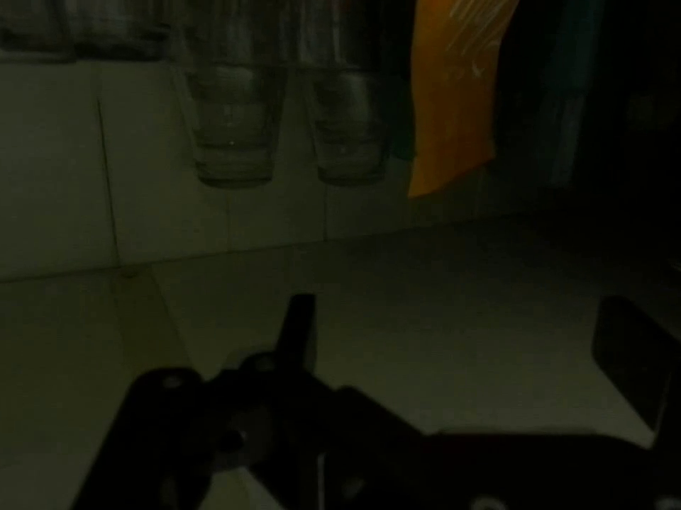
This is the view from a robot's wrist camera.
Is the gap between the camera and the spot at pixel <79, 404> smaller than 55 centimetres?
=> Yes
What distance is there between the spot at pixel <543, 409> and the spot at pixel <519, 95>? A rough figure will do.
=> 21 centimetres
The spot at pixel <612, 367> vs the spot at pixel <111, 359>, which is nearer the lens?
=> The spot at pixel <612, 367>
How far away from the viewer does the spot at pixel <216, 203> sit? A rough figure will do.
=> 40 centimetres
